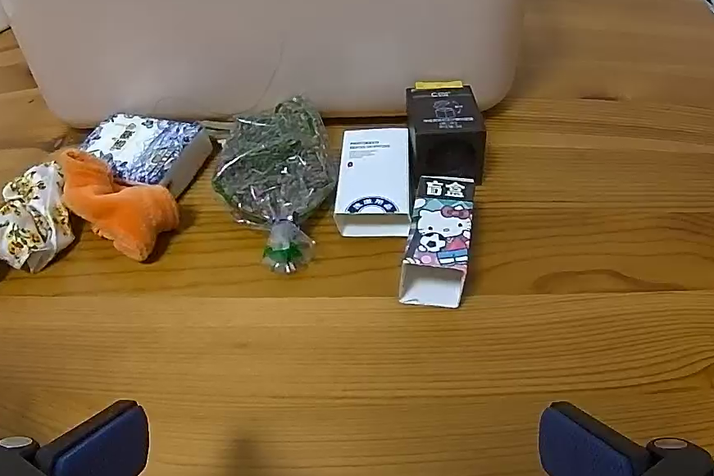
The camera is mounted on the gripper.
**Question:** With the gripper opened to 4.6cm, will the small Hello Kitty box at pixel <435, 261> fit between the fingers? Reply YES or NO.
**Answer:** YES.

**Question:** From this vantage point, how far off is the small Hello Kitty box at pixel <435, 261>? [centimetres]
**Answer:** 22.4cm.

